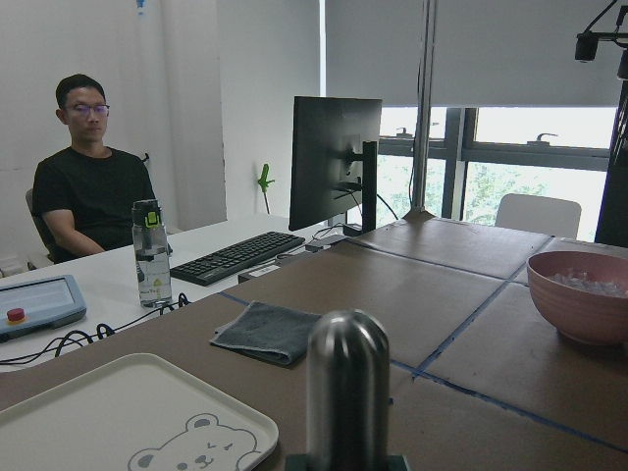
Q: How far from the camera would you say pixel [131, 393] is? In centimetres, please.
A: The depth of pixel [131, 393] is 54.1 cm.
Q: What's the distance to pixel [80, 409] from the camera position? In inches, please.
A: Pixel [80, 409] has a depth from the camera of 20.2 in.
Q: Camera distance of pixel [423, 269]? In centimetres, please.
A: The camera is separated from pixel [423, 269] by 95.6 cm.
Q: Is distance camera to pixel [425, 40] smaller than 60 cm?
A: No.
